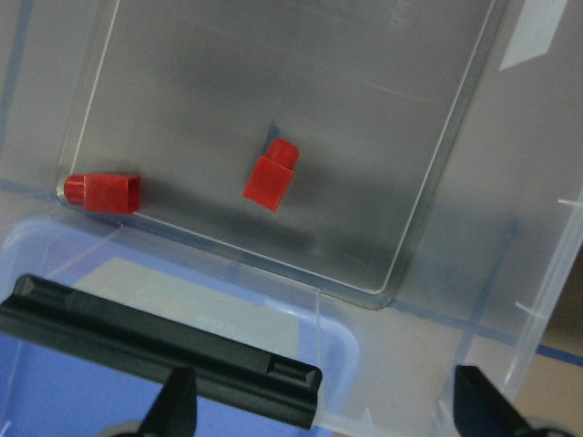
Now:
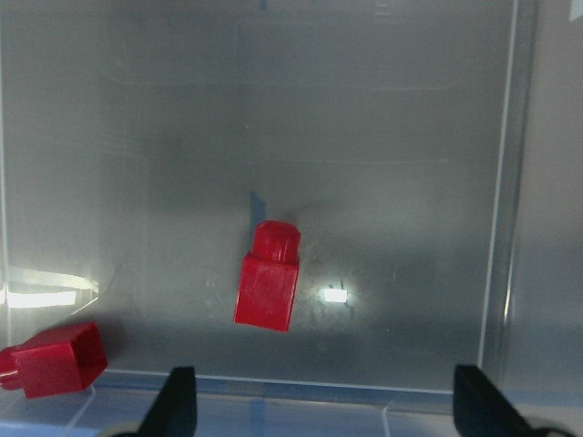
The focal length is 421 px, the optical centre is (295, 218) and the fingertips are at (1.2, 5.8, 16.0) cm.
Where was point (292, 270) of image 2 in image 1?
[289, 174]
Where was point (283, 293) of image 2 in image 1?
[279, 186]
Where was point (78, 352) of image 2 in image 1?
[129, 189]
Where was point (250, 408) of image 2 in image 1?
[230, 264]
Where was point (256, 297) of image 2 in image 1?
[261, 183]
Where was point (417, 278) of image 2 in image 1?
[365, 208]
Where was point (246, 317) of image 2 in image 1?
[251, 194]
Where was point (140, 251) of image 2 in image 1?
[185, 134]
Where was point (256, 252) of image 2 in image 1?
[269, 155]
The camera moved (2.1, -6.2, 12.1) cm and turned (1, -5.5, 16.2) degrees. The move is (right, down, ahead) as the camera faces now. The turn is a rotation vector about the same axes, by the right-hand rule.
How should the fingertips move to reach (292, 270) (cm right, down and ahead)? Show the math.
Match in image 1: (289, 174)
Lens distortion: small
Without the rotation = (289, 174) rotated by (-1, 5.5, -16.2) degrees = (318, 179)
Disparity in y = 179 − 270 = -91 px
Pixels from centre = 179 − 218 = -39 px
Depth = (focal length × move down − pixels from centre × move ahead) / disparity = (421 × (-6.2) − (-39) × 12.1) / (-91) = (-2610.2 − (-471.9)) / (-91) = -2138.3 / (-91) = 23.5 cm
Right of the camera = (x − centre x) × depth / focal length = (292 − 295) × 23.5 / 421 = -0.2 cm
Down from the camera = (y − centre y) × depth / focal length = (270 − 218) × 23.5 / 421 = 2.9 cm
Offset = (right, down, depth) − fingertips = (-0.2, 2.9, 23.5) − (1.2, 5.8, 16.0) = (-1.4, -2.9, 7.5) cm
Would closing now pinch that exact spot? no
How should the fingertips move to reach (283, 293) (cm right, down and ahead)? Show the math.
Match in image 1: (279, 186)
Lens distortion: small
Without the rotation = (279, 186) rotated by (-1, 5.5, -16.2) degrees = (312, 193)
Disparity in y = 193 − 293 = -100 px
Pixels from centre = 193 − 218 = -25 px
Depth = (focal length × move down − pixels from centre × move ahead) / disparity = (421 × (-6.2) − (-25) × 12.1) / (-100) = (-2610.2 − (-302.5)) / (-100) = -2307.7 / (-100) = 23.1 cm
Right of the camera = (x − centre x) × depth / focal length = (283 − 295) × 23.1 / 421 = -0.7 cm
Down from the camera = (y − centre y) × depth / focal length = (293 − 218) × 23.1 / 421 = 4.1 cm
Offset = (right, down, depth) − fingertips = (-0.7, 4.1, 23.1) − (1.2, 5.8, 16.0) = (-1.9, -1.7, 7.1) cm
Would closing now pinch that exact spot? no
